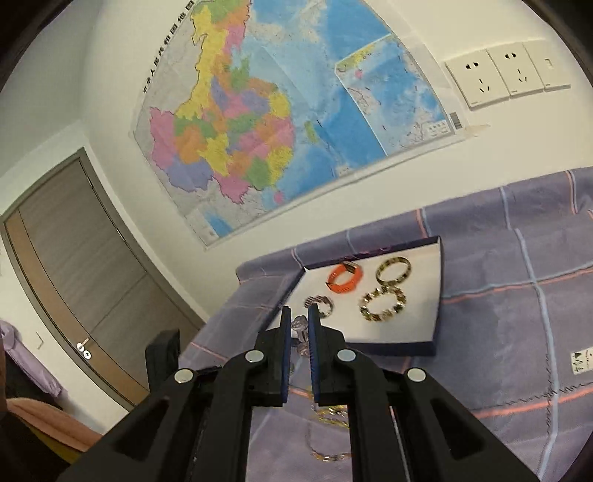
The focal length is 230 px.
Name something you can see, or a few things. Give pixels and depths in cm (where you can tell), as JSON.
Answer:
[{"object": "map", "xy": [281, 111], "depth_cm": 38.5}, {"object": "clear bead necklace", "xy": [299, 326]}, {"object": "door", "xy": [74, 267]}]

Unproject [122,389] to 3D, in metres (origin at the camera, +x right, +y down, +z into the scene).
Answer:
(-1.193, 0.906, 1.003)

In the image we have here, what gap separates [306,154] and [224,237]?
0.466 meters

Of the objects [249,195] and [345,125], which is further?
[249,195]

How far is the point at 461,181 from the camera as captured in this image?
303mm

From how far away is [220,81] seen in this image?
387 millimetres

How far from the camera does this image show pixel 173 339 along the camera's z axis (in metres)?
0.235

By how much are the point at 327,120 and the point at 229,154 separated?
0.280 m

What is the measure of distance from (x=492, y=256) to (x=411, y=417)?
0.983 feet

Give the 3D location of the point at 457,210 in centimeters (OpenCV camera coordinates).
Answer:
(27.7, -7.9, 31.8)

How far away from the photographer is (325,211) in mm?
499

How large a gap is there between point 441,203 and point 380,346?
280mm

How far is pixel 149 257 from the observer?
4.409 ft

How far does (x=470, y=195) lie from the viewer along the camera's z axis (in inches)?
11.81

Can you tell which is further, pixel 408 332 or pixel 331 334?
pixel 408 332

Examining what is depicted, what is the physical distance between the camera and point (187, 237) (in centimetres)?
94.4

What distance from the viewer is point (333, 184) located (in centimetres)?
44.5

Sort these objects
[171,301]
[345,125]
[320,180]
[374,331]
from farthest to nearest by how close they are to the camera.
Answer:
[171,301]
[320,180]
[345,125]
[374,331]
